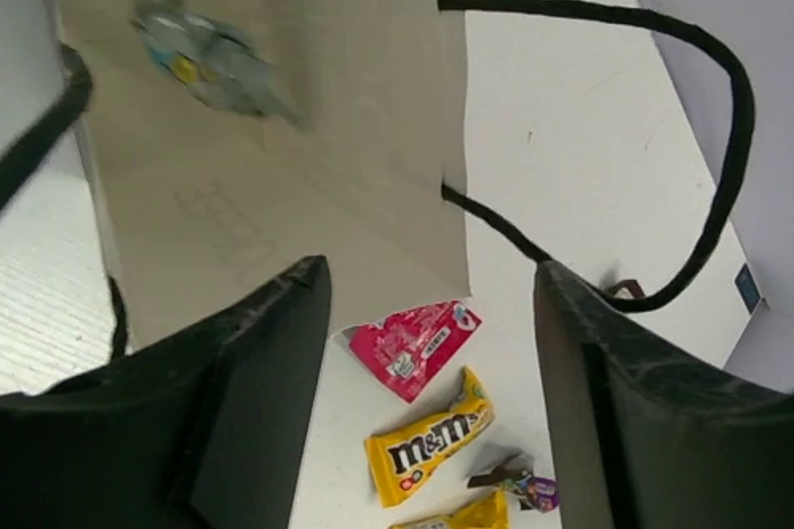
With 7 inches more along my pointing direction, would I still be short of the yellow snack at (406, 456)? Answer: nope
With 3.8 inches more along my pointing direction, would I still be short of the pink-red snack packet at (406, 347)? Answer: yep
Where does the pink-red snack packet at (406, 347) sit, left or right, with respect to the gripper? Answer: left
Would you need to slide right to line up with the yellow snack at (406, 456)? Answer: nope
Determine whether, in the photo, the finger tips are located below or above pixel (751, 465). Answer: above
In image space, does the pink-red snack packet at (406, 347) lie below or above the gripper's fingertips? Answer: below
